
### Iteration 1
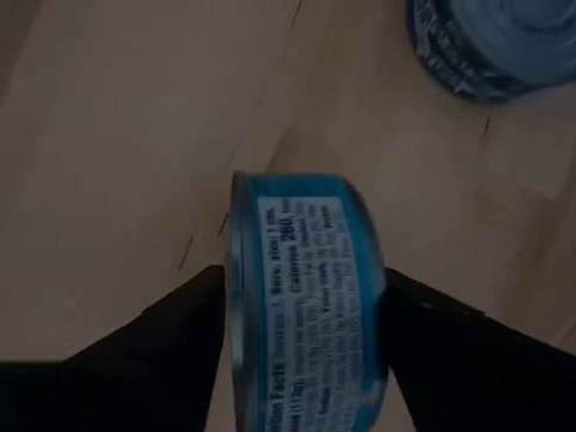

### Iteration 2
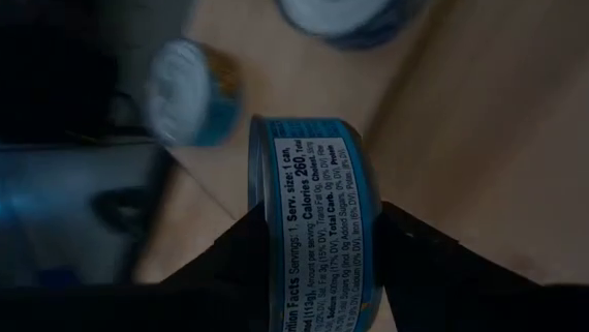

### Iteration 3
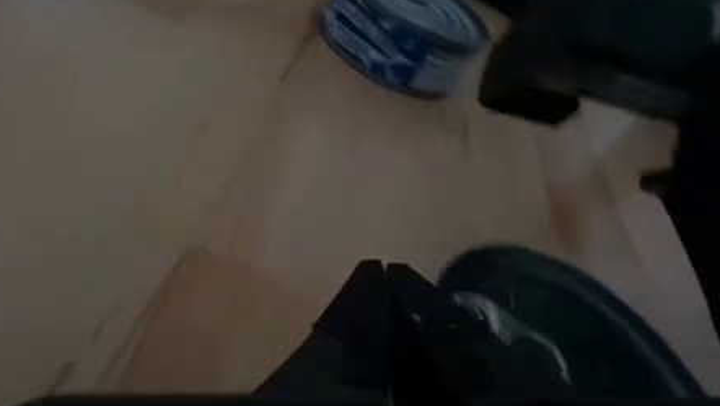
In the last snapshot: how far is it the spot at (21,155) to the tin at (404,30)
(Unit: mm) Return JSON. {"result_mm": 161}

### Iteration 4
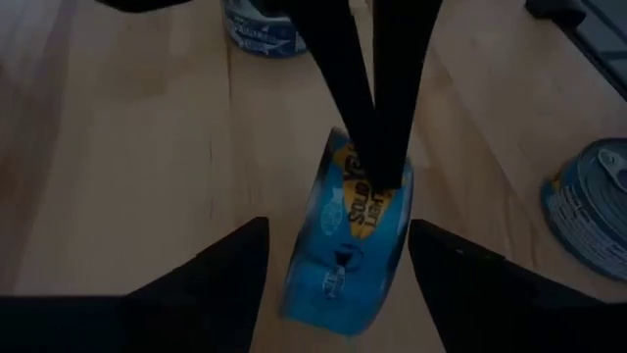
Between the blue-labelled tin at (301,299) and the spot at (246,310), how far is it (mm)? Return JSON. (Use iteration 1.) {"result_mm": 13}

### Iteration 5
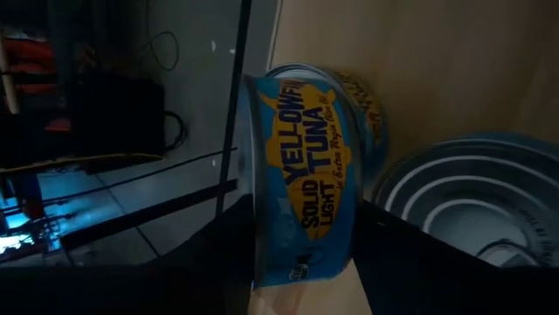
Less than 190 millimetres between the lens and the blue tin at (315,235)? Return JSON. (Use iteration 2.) {"result": true}
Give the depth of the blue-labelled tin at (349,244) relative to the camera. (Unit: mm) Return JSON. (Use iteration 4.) {"result_mm": 100}
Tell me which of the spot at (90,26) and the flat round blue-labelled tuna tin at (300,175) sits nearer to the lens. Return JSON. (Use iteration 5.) {"result": "flat round blue-labelled tuna tin at (300,175)"}
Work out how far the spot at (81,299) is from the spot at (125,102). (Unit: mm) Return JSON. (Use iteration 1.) {"result_mm": 85}
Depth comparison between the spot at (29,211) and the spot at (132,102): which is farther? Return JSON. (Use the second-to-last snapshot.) {"result": "spot at (132,102)"}
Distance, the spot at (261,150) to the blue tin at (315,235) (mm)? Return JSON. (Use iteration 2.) {"result_mm": 31}
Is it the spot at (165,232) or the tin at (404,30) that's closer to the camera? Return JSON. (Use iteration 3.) {"result": "spot at (165,232)"}
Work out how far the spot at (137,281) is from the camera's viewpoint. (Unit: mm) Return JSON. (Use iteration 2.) {"result_mm": 451}
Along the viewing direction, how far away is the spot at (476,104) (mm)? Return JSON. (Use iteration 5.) {"result_mm": 121}
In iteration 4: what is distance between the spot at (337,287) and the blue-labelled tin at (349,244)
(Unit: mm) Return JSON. {"result_mm": 15}
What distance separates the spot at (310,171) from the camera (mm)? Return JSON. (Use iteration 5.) {"result_mm": 85}
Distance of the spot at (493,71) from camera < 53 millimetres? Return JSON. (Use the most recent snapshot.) {"result": false}
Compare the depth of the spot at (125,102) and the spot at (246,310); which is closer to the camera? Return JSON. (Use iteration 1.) {"result": "spot at (246,310)"}
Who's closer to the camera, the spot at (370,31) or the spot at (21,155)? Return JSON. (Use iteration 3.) {"result": "spot at (21,155)"}
